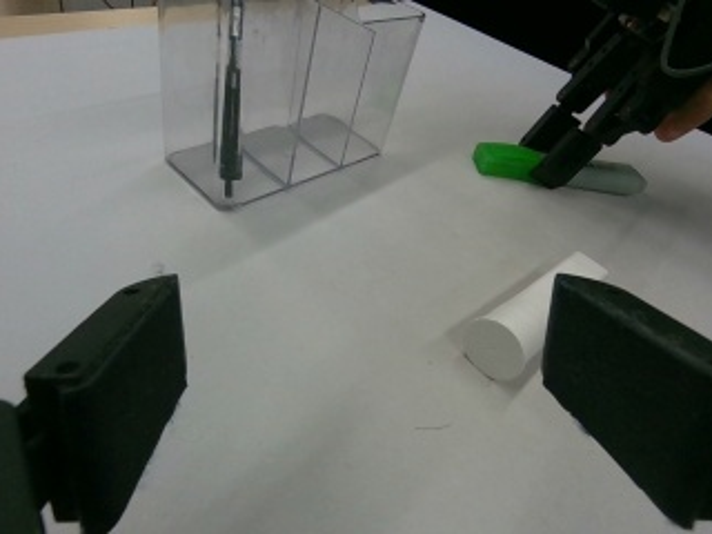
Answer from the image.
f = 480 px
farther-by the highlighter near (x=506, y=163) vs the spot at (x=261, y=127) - 10.5 centimeters.
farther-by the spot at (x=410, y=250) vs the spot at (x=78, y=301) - 7.2 centimeters.
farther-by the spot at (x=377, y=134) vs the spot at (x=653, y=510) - 12.2 centimeters.
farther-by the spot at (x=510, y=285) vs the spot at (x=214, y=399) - 8.5 centimeters.
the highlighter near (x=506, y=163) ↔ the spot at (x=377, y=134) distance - 9.1 centimeters.
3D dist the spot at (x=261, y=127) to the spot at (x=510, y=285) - 14.5 centimeters.
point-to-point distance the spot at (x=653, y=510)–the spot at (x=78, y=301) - 22.5 centimeters.
